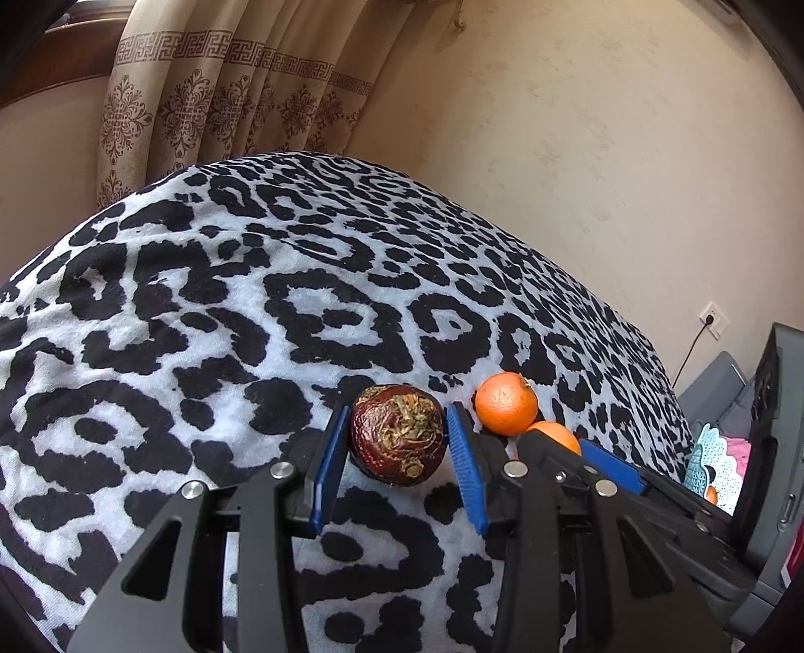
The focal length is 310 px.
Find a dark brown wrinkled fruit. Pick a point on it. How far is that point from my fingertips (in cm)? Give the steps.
Where the fingertips would meet: at (397, 412), depth ≈ 13.1 cm
Dark brown wrinkled fruit: at (397, 440), depth ≈ 10.0 cm
Ahead = object depth − fingertip depth = 10.0 − 13.1 = -3.1 cm
Right of the fingertips ≈ 0.0 cm
Down from the fingertips ≈ 0.2 cm
Total distance = √(ahead² + right² + down²) = √((-3.1)² + 0.0² + 0.2²) = 3.1 cm
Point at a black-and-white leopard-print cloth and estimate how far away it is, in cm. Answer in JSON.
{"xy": [196, 327], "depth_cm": 13.8}
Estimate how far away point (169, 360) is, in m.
0.119
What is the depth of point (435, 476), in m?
0.143
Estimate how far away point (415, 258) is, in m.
0.274
